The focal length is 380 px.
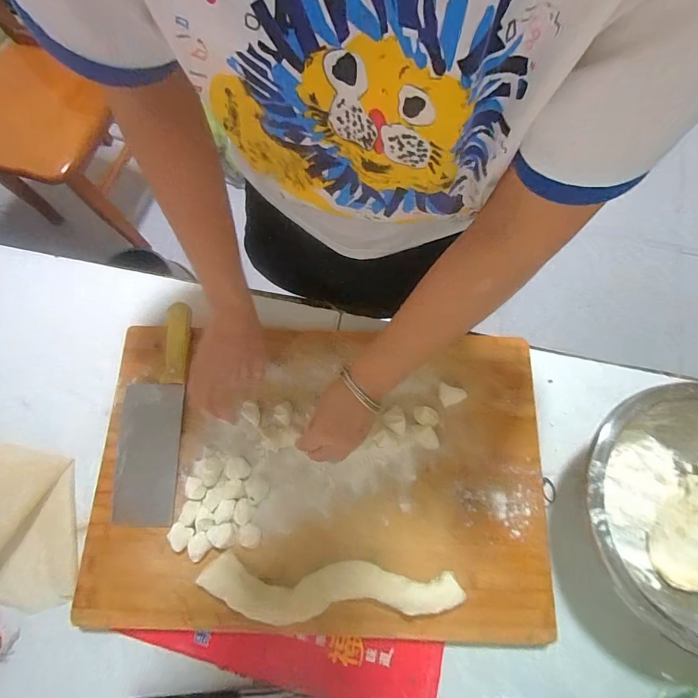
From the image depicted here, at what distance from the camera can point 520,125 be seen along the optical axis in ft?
0.732

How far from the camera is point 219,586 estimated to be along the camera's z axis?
43.7 centimetres

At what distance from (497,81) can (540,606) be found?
1.716 feet

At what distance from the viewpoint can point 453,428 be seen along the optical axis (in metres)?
0.501

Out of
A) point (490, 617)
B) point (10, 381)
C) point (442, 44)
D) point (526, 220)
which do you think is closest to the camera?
point (442, 44)

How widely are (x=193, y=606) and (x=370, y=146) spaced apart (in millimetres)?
525

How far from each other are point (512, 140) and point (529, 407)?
1.219 feet

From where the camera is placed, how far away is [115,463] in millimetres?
494

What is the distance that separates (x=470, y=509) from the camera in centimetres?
47.7

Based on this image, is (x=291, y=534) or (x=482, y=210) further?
(x=291, y=534)

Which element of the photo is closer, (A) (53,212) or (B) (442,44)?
(B) (442,44)

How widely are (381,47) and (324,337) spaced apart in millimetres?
358

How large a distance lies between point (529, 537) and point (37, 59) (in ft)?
5.455

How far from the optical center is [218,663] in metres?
0.462

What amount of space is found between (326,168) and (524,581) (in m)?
0.499

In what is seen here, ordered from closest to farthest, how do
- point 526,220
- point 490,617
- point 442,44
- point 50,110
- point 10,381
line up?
point 442,44 < point 526,220 < point 490,617 < point 10,381 < point 50,110

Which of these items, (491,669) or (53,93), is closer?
(491,669)

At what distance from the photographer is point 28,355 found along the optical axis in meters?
0.569

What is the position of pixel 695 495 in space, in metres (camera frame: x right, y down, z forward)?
(0.429, 0.182, 0.472)

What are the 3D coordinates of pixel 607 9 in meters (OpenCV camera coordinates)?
(0.111, -0.146, 0.164)

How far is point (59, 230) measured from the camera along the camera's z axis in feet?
4.531

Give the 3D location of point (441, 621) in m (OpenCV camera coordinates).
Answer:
(0.107, 0.315, 0.441)

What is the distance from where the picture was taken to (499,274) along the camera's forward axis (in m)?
0.325
